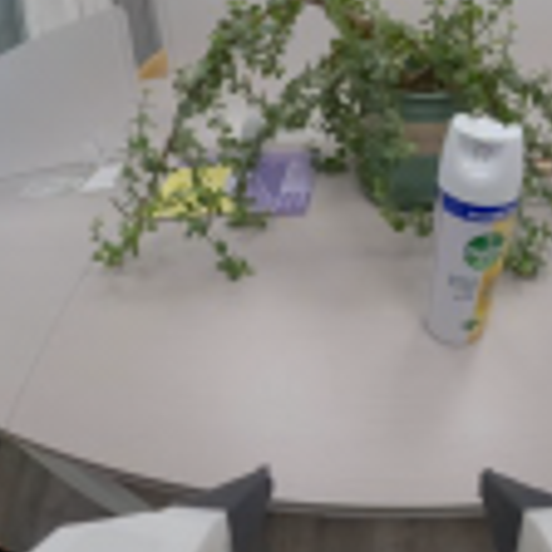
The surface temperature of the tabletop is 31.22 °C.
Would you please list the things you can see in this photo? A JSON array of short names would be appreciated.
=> ["trailing leafy plant", "green plant pot", "white spray can with blue band and yellow stripe", "yellow paper-like item", "purple paper-like item", "pale tabletop", "gripper fingers"]
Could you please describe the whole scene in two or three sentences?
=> A pale tabletop holds a trailing leafy plant in a green pot, with a white spray can standing in front of it on the right. Flat yellow and purple items lie partly under the plant's stems. The two dark fingers of an open gripper show at the bottom edge of the photo.
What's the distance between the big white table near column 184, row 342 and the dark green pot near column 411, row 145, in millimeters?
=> 302
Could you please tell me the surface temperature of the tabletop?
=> The surface temperature of the tabletop is 31.22 °C.
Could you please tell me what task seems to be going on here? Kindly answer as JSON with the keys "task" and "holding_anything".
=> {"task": "The open gripper seems to be approaching the tabletop, possibly to pick something up; the exact target is not clear", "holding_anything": false}
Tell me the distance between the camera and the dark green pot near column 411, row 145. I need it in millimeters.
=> 381
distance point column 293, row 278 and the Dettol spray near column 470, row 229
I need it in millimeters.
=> 235
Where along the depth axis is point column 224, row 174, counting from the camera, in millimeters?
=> 683
